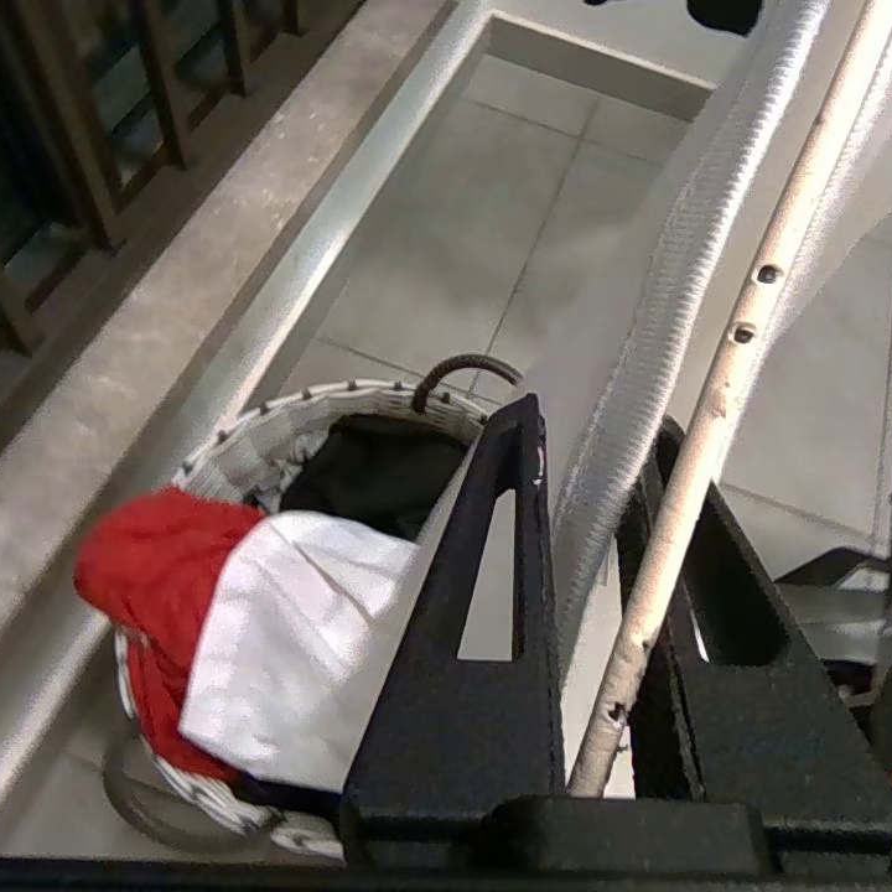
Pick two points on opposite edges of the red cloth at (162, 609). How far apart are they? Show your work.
Actual size: about 19.1 cm
Edge pixels: (150, 745), (174, 489)
Apparent size = sqrt((174 - 150)^2 + (745 - 489)^2) = 257 px
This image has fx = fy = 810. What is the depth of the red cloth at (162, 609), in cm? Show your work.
Distance from the camera = focal length * actual size / apparent size = 810 * 19.1 / 257 = 60.2 cm
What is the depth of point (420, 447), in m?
0.697
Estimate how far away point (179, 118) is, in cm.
77.1
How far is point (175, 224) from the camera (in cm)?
83.6
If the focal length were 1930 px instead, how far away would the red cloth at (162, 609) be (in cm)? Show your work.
Distance from the camera = focal length * actual size / apparent size = 1930 * 19.1 / 257 = 143.4 cm
